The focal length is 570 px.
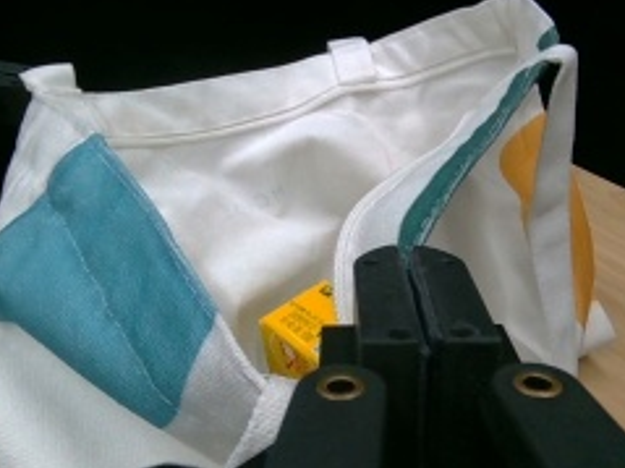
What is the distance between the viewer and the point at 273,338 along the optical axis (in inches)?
10.08

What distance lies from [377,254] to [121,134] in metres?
0.230

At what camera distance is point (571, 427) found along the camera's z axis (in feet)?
0.195

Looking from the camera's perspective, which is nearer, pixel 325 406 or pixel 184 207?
pixel 325 406

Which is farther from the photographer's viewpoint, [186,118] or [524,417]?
[186,118]

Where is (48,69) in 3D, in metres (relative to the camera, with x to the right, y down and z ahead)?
(-0.129, -0.081, 0.293)

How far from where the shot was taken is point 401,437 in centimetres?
7.9

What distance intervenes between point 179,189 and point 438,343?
0.253 meters

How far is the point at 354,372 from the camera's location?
0.072 metres

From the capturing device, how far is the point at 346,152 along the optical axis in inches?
12.45

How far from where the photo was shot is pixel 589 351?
14.16 inches

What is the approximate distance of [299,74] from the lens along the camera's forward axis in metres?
0.331

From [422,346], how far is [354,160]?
0.799ft

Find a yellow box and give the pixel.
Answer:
(299, 325)

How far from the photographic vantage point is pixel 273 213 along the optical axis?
0.320 meters

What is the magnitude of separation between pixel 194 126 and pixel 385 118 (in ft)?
0.348

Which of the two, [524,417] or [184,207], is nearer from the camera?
[524,417]

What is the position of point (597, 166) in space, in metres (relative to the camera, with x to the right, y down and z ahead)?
(0.837, -0.200, 1.611)
